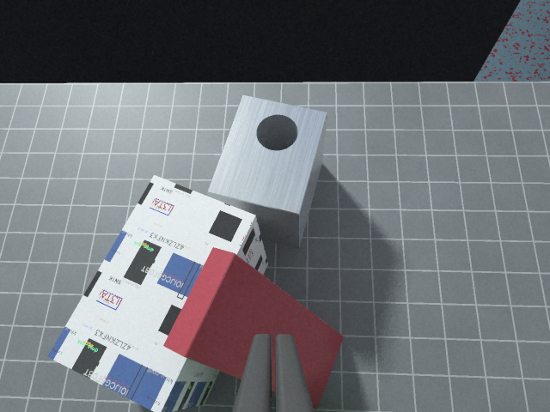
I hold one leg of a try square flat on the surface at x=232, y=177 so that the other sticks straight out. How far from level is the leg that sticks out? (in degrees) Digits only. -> 90
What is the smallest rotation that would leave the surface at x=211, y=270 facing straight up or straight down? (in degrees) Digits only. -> 29
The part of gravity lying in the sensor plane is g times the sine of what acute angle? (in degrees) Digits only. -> 22
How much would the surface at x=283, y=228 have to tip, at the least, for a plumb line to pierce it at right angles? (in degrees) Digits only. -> 90
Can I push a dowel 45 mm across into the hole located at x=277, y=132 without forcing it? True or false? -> false
